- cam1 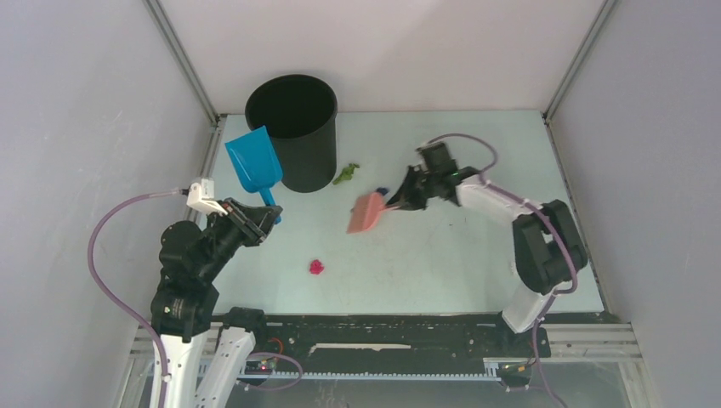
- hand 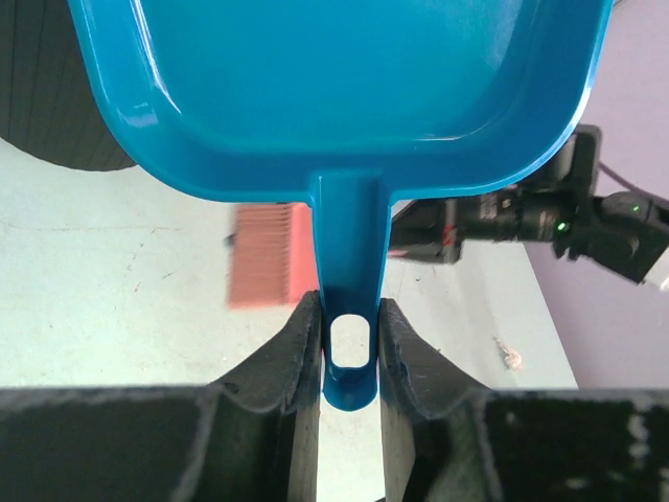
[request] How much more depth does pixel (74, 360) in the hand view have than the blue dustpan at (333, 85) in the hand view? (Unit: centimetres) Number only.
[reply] 25
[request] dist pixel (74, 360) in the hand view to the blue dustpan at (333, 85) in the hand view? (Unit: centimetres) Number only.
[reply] 35
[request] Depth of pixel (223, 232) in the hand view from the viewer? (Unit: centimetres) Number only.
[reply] 50
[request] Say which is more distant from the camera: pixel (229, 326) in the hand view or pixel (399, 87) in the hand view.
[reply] pixel (229, 326) in the hand view
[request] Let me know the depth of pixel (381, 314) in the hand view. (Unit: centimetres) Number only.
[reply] 12
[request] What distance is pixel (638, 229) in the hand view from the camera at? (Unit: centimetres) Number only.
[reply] 37
